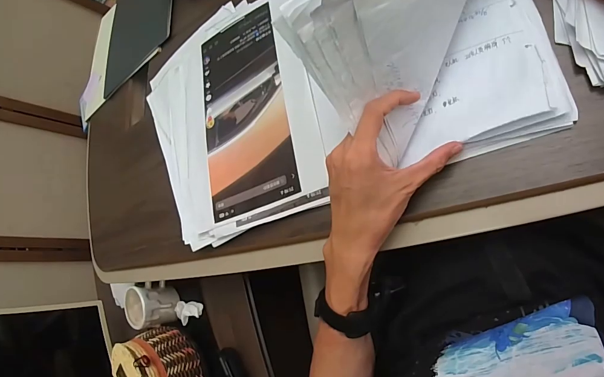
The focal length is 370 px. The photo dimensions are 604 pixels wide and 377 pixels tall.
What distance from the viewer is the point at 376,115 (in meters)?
0.31

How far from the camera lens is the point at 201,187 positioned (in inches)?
19.56

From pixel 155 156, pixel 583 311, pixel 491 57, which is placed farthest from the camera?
pixel 155 156

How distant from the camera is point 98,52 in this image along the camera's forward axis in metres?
0.83

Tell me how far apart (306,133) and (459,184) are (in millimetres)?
180

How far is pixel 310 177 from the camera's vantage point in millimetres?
415

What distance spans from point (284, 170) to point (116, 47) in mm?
620

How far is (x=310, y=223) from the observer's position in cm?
42.9

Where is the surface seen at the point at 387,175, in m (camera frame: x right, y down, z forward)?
(0.075, -0.012, 0.322)

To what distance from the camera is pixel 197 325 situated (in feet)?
2.20

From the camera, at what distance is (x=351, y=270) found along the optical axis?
0.34 meters

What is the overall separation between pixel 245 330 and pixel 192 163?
11.74 inches

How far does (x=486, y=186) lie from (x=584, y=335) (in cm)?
17.0

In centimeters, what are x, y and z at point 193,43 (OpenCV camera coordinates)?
(-19.0, -24.0, 57.1)

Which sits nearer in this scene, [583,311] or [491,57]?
[583,311]

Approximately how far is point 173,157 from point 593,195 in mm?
547

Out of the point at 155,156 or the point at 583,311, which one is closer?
the point at 583,311

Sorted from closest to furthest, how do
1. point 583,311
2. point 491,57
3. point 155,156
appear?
point 583,311
point 491,57
point 155,156

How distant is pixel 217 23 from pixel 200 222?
310 millimetres

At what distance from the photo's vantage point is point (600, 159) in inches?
10.20

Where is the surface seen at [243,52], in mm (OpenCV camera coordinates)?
(-89, -191, 501)

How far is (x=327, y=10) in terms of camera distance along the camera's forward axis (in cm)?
25.6
